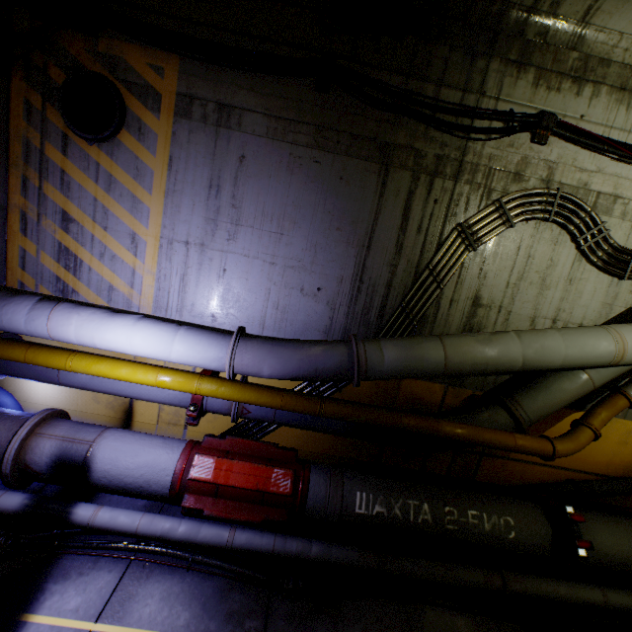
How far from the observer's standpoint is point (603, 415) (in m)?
4.29

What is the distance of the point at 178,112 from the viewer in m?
4.18

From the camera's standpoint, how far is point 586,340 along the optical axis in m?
3.65

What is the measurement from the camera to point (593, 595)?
148 inches

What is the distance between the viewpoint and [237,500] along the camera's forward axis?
384cm

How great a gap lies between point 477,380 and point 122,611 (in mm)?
5085

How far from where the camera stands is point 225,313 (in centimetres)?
470

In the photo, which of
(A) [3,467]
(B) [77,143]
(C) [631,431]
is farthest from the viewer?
(C) [631,431]

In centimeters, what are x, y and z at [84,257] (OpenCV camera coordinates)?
(-331, -84, 451)

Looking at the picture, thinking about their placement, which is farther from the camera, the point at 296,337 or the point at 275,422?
the point at 296,337

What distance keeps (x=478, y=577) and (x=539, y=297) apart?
3.78 m

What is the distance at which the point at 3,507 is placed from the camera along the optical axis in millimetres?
3369

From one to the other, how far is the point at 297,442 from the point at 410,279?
10.3 ft

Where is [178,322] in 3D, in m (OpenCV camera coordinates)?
(-1.61, 0.07, 3.69)

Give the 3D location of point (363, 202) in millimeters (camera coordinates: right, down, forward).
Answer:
(672, -1586, 4434)

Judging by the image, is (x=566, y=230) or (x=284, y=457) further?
(x=566, y=230)

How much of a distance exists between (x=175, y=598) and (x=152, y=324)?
9.05 ft

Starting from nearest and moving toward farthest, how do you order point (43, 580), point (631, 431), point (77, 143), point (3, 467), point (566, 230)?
point (43, 580) < point (3, 467) < point (77, 143) < point (566, 230) < point (631, 431)

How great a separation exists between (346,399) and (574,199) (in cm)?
433

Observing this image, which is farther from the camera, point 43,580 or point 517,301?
point 517,301

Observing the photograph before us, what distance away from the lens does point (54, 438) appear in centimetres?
384

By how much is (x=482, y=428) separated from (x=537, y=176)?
11.6 ft

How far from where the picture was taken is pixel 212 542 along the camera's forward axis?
3.49 metres
